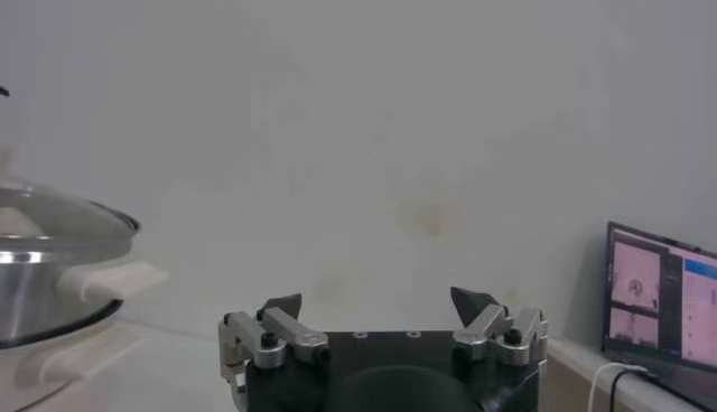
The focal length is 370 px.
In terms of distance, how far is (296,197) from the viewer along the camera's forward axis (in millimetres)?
702

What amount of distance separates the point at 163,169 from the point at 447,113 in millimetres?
553

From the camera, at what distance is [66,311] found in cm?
26.6

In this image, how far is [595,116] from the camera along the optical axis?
789 millimetres

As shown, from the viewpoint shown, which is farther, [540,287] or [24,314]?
[540,287]

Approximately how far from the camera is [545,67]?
0.77m

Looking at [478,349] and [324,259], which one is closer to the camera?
[478,349]

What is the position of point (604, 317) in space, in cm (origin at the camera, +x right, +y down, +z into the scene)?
(47.4, 20.4, 71.2)

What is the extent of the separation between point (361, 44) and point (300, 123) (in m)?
0.20

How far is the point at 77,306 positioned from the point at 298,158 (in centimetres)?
47.1

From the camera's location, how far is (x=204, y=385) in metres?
0.52

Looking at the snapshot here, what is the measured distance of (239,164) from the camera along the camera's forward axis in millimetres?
689

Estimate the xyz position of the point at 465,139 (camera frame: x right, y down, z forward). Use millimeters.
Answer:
(211, -149, 747)

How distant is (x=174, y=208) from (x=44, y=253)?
0.44m

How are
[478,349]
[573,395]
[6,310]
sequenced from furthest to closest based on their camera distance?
[573,395]
[6,310]
[478,349]

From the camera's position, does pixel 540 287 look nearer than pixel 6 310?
No

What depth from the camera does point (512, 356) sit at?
15.1 centimetres

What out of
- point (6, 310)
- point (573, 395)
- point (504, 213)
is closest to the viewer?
point (6, 310)

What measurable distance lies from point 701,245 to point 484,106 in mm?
610

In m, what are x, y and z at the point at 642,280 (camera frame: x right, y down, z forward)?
(0.575, 0.138, 0.747)

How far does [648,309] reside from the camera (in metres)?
0.74

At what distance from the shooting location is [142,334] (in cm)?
61.6

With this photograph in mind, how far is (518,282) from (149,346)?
2.278ft
